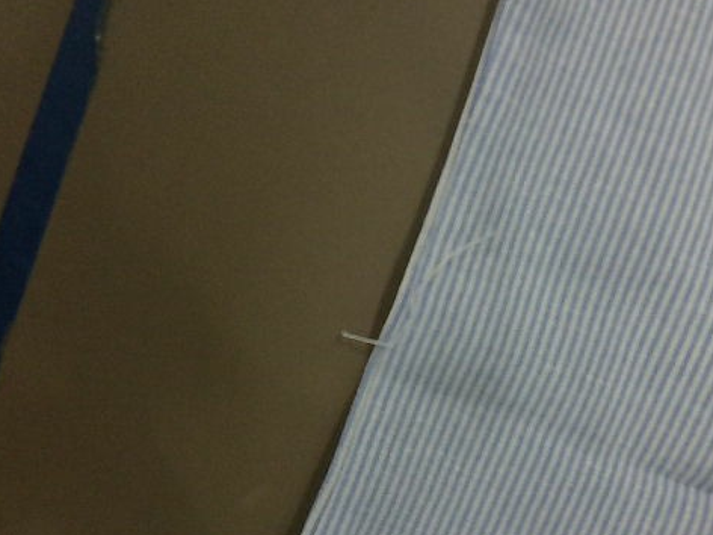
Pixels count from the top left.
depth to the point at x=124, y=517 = 15.5 centimetres.
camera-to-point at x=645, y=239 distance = 15.9 centimetres.
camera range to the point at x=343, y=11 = 16.6 centimetres.
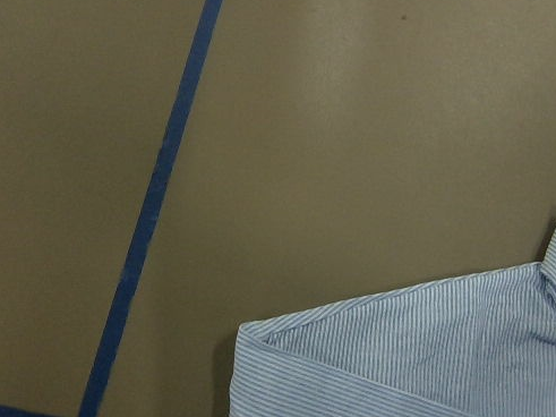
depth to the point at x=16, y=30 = 31.1 centimetres.
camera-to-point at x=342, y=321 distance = 29.8 centimetres.
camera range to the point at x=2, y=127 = 29.8 centimetres.
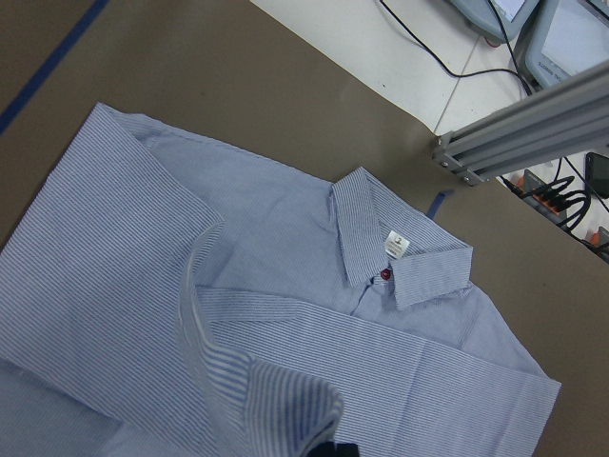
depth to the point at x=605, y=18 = 78.4 centimetres.
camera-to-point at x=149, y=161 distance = 40.3 centimetres.
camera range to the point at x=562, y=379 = 54.7 centimetres.
